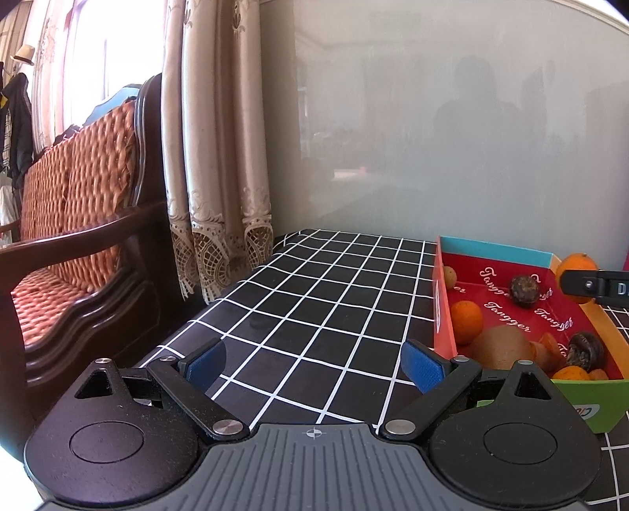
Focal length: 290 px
Prompt: The spot at x=477, y=205 or the spot at x=237, y=248: which one is nearer the camera?
Response: That would be the spot at x=477, y=205.

Prompt: How far does the camera sit from the spot at x=466, y=190? Roughly is fine.
Response: I'd say 0.46 m.

Prompt: What distance separates the spot at x=245, y=67 from the camera? Roughly is fine.
Response: Approximately 0.44 m.

Prompt: Now find how far the spot at x=315, y=190 is from the spot at x=477, y=205. Roughly is fine.
Response: Approximately 0.32 m.

Prompt: The spot at x=315, y=190: less than 1 m from camera? (yes/no)
Response: yes

Prompt: Of the spot at x=546, y=215 and the spot at x=511, y=468, which is a longer way from the camera?
Response: The spot at x=546, y=215 is further away.

Prompt: Tell me the distance between the spot at x=546, y=215 and the spot at x=237, y=248. Roughly is fine.
Response: approx 0.62 m

